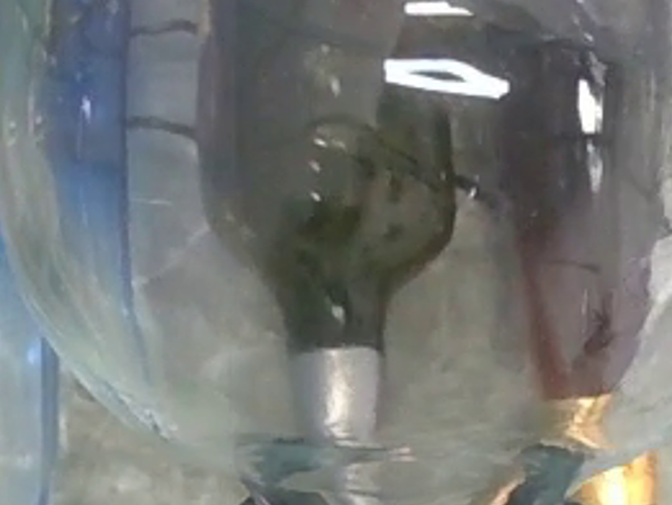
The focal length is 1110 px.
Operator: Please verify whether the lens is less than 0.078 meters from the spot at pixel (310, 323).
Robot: No.
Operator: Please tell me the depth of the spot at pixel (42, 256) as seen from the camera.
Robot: That's 0.116 meters.
